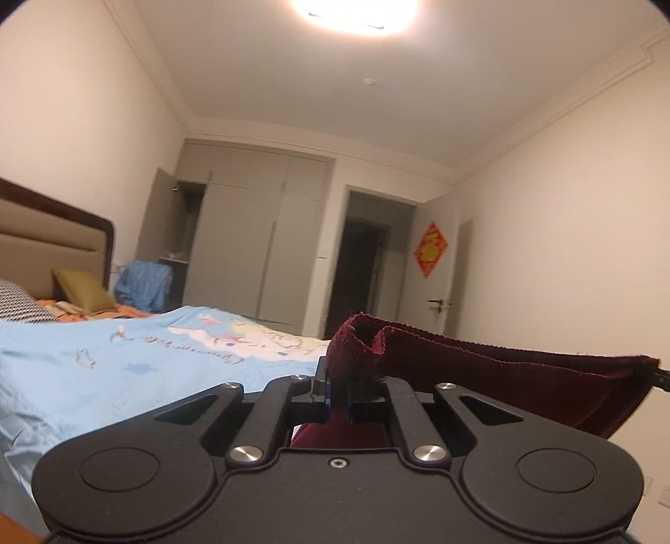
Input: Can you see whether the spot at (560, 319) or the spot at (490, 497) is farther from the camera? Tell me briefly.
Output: Farther: the spot at (560, 319)
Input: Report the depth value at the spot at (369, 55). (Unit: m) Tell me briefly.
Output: Estimated at 1.90 m.
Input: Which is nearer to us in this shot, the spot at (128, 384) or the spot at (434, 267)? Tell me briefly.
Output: The spot at (128, 384), I think.
